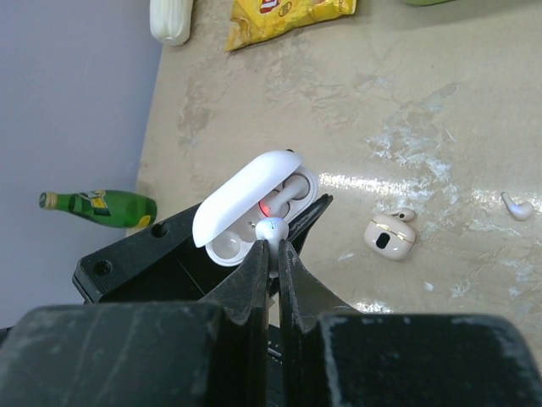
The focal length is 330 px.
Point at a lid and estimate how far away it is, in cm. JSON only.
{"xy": [272, 167], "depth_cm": 15.4}
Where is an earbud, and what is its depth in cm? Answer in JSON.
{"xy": [522, 211], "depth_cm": 31.6}
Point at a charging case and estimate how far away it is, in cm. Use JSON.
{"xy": [226, 218], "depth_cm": 15.3}
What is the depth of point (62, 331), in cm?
3.2
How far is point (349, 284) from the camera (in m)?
0.414
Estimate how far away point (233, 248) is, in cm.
16.9
